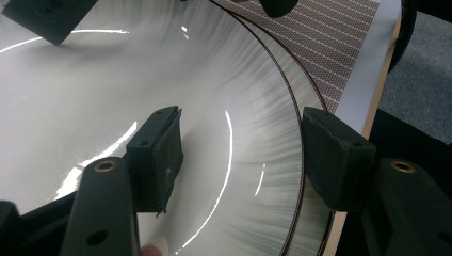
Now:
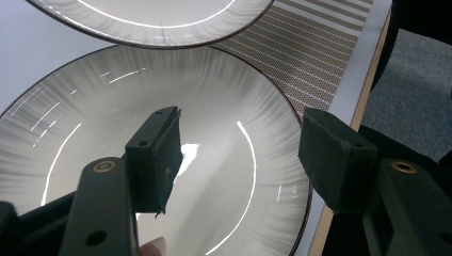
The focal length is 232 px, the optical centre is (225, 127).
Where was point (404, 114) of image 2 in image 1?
[405, 98]
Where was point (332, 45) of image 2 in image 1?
[348, 12]
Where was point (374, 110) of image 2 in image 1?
hidden
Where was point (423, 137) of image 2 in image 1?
[422, 121]
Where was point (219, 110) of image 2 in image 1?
[218, 83]
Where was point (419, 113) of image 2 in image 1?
[420, 97]
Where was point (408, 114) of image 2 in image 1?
[409, 98]
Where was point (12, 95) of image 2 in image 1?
out of view
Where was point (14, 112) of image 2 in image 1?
out of view
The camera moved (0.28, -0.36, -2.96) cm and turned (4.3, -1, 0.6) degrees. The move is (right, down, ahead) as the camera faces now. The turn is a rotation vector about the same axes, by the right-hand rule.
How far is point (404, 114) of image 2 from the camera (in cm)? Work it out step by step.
In image 1: (405, 98)
Lens distortion: small
Corrected for the turn = (405, 98) rotated by (-4.3, 1, -0.6) degrees = (410, 113)
Parallax in x = 410 - 404 = 6 px, too small to triangulate
Depth: about 109.0 cm
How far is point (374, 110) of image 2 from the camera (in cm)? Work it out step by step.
In image 1: hidden, so can't triangulate
Depth: about 109.1 cm
